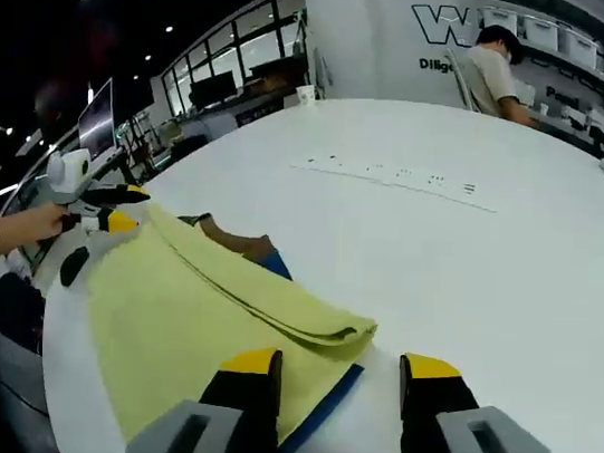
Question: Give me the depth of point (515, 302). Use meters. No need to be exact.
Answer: roughly 0.11 meters

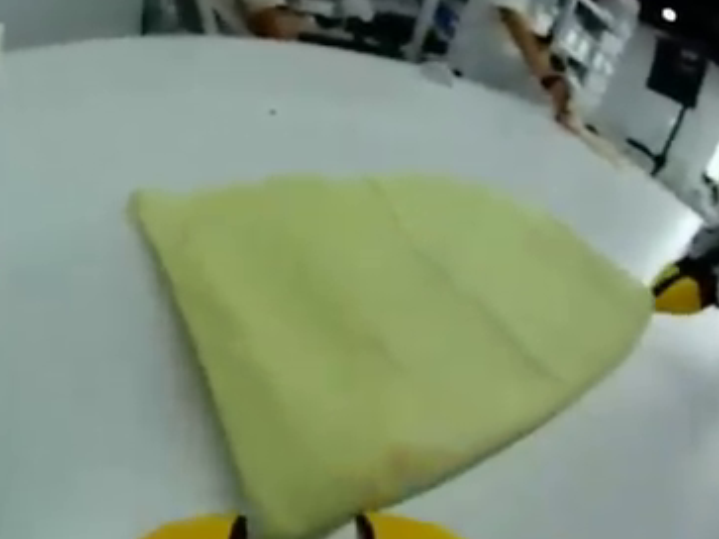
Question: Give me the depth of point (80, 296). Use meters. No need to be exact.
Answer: roughly 0.17 meters

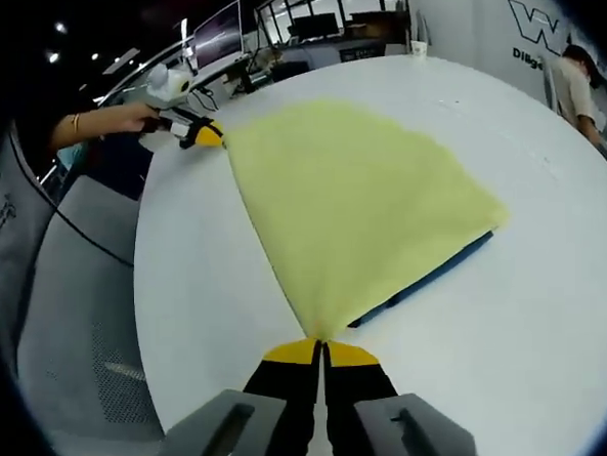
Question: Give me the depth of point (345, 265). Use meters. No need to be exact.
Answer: roughly 0.14 meters

